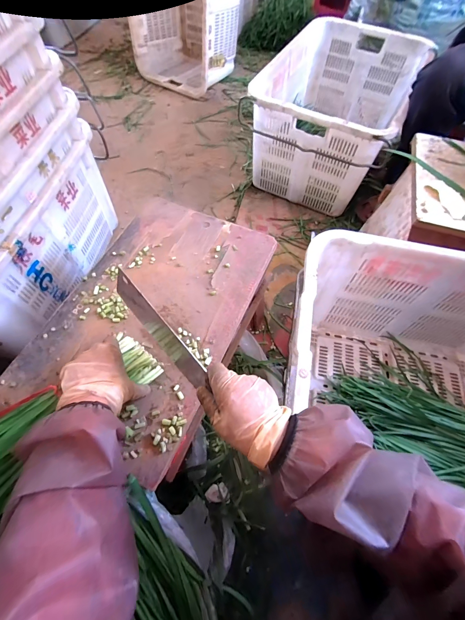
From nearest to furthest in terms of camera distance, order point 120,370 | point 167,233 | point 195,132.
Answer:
point 120,370
point 167,233
point 195,132

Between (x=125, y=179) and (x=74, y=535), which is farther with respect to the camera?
(x=125, y=179)

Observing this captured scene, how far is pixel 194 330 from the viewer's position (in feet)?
1.575

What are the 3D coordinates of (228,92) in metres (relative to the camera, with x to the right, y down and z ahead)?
(-0.023, -1.197, 1.484)

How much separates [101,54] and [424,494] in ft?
7.836

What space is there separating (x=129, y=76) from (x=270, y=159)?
1.152 metres

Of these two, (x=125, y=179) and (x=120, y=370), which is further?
(x=125, y=179)

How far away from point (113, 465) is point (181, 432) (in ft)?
0.508

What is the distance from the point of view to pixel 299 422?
0.916 feet

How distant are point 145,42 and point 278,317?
160.3 cm

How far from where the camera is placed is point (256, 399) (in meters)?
0.286

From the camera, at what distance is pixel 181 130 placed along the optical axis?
4.284 feet

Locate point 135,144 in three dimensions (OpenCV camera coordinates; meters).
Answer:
(-0.447, -0.767, 1.249)

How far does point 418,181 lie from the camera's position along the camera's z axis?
62.5 centimetres

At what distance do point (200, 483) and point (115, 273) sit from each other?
49.2 cm

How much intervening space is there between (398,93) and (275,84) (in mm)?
559

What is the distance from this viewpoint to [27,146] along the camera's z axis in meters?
0.590

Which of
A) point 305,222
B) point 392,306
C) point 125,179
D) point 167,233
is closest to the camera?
point 167,233

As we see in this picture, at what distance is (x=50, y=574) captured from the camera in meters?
0.186

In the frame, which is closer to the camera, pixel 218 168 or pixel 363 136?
pixel 363 136

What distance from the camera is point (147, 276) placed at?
0.530 meters

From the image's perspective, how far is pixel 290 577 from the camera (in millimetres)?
590

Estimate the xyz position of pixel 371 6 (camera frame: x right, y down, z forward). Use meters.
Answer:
(0.594, -1.296, 1.155)
